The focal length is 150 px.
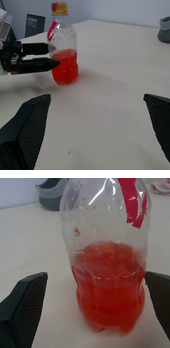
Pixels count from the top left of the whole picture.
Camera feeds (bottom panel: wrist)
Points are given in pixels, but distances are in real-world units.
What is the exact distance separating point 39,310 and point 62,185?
1.302 feet

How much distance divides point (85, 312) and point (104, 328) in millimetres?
35

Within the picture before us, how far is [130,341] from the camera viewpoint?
0.122m

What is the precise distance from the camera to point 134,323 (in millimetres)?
130

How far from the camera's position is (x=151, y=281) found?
9.4 centimetres

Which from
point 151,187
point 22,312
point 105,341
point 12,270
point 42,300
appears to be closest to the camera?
point 22,312

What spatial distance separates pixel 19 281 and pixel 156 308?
80 mm

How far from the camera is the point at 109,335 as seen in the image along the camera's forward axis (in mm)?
132

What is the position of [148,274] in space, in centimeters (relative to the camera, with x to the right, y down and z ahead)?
(4.3, 0.8, 9.8)

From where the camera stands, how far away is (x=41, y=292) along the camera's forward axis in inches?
3.51

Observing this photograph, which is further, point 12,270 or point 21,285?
point 12,270

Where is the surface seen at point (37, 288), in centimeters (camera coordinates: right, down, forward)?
(-2.7, 1.5, 8.3)

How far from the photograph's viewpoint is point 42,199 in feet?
1.503

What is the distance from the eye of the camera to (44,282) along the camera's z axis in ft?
0.318

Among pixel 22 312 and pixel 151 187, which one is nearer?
pixel 22 312

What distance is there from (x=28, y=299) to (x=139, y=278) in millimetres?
74

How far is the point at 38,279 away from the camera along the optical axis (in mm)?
85

